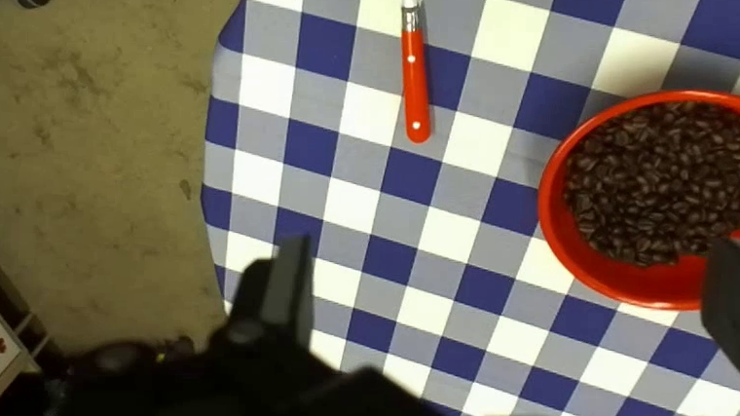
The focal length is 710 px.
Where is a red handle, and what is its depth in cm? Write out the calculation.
Pixel: (411, 37)
Endpoints: (411, 31), (418, 143)
Span in the image = √((418 − 411)² + (143 − 31)²) = 112 px
Actual span ≈ 8.1 cm
Depth = focal length × actual span / span in the image = 710 × 8.1 / 112 = 51.3 cm
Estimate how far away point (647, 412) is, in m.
0.61
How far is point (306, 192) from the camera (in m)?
0.59
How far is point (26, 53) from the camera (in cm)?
151.4
